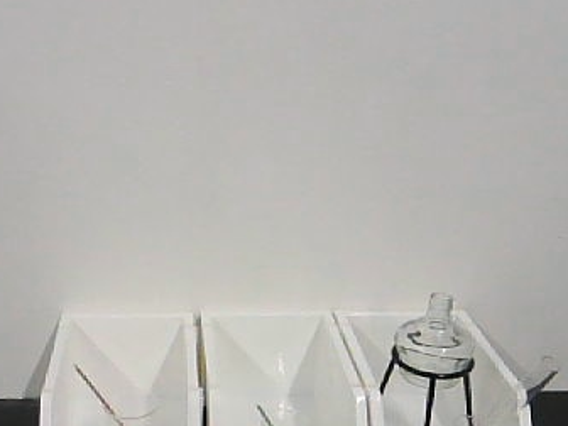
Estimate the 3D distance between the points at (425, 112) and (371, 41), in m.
0.097
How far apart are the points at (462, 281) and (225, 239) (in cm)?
28.2
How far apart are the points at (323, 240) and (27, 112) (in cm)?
35.3
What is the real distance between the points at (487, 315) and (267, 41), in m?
0.417
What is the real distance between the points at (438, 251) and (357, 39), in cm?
25.5
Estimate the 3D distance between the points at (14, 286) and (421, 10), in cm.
52.7
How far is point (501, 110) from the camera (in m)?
0.896
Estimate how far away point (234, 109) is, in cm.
87.8
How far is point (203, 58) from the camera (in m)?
0.857
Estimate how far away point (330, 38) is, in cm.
85.4
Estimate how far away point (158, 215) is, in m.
0.927
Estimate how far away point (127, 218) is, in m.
0.925
